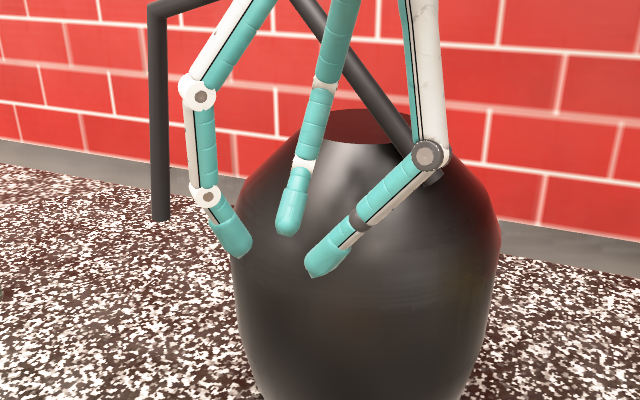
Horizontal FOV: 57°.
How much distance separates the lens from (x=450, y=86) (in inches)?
29.45

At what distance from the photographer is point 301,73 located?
32.30 inches

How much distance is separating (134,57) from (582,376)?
0.755m

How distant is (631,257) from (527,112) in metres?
0.318

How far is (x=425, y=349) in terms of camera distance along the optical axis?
0.406m

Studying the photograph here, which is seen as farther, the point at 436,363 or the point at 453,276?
the point at 436,363

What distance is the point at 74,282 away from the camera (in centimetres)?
67.2

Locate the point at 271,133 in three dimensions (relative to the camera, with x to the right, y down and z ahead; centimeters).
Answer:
(-7.2, -9.9, 87.7)

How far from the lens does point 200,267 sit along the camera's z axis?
2.301 feet

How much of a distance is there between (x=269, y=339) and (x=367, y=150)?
0.153m

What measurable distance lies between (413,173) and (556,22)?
503 millimetres

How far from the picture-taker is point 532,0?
67.4 centimetres

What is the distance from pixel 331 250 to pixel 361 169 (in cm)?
10.8

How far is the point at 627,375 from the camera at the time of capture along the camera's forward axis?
528mm

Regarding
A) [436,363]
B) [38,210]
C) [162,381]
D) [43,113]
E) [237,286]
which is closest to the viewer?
[436,363]

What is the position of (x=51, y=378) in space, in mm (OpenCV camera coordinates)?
(-239, 159, 527)

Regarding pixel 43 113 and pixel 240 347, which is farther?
pixel 43 113

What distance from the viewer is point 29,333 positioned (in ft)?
1.925

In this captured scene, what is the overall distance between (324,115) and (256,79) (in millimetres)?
524

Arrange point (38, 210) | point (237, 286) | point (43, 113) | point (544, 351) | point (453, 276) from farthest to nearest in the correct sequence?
point (43, 113) → point (38, 210) → point (544, 351) → point (237, 286) → point (453, 276)

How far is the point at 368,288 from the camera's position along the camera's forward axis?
14.86 inches

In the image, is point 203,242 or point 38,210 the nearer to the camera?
point 203,242

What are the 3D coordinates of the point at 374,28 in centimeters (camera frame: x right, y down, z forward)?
(7.0, -21.9, 75.7)
